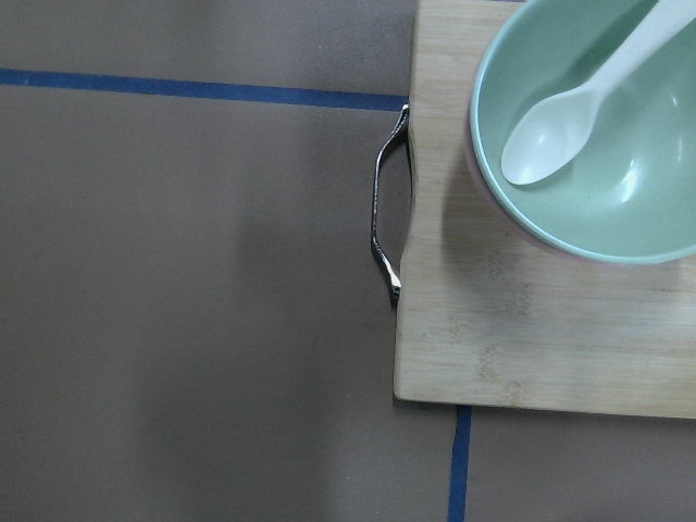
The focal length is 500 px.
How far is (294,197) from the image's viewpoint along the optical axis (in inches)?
12.16

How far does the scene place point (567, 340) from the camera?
0.29m

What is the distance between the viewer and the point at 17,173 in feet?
1.03

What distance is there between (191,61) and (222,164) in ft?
0.22

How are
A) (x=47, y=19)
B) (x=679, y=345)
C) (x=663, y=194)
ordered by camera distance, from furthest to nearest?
(x=47, y=19) > (x=679, y=345) > (x=663, y=194)

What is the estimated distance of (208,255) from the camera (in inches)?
12.14

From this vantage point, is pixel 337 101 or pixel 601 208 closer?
pixel 601 208

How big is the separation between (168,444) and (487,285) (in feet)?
0.70

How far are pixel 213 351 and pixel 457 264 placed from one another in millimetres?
155

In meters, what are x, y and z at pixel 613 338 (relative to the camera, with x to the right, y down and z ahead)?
(0.152, 0.046, 0.289)

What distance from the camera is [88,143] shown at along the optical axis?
31.3 cm

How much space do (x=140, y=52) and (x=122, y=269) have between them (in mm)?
136

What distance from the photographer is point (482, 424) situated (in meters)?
0.30

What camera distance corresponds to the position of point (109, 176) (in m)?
0.31

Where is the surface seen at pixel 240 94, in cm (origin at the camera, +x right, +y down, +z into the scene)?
(-6.7, -10.3, 31.2)

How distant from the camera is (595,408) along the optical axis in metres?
0.29

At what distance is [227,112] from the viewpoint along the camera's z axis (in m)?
0.31

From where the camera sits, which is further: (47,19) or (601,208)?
(47,19)

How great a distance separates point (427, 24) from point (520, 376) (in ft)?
0.70

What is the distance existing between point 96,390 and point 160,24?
231 mm

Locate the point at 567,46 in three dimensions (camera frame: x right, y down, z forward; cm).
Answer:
(11.2, -11.0, 25.9)

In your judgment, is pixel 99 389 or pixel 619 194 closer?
pixel 619 194

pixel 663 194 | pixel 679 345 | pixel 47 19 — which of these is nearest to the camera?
pixel 663 194
